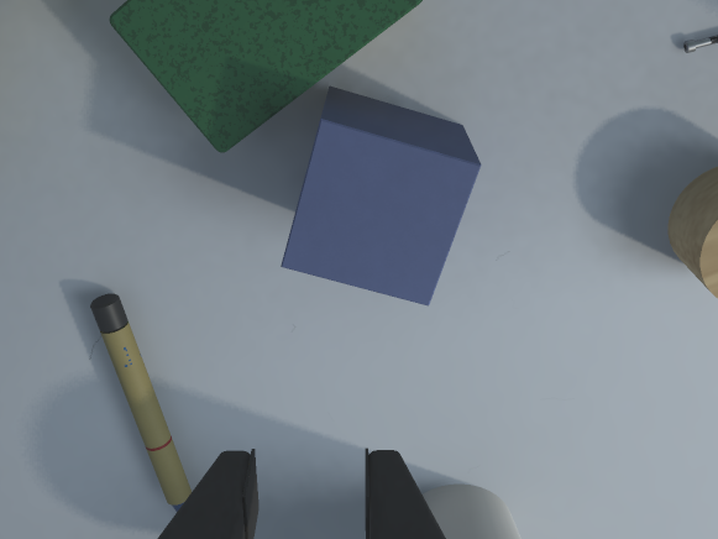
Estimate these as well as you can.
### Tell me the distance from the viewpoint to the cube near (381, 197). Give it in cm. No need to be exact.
25 cm

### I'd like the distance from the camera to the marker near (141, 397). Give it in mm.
341 mm

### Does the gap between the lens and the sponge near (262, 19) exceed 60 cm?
no

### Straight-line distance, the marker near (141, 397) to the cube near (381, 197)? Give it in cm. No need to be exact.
16 cm

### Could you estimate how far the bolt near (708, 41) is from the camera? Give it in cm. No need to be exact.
28 cm

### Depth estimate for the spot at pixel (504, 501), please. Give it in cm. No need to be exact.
38 cm

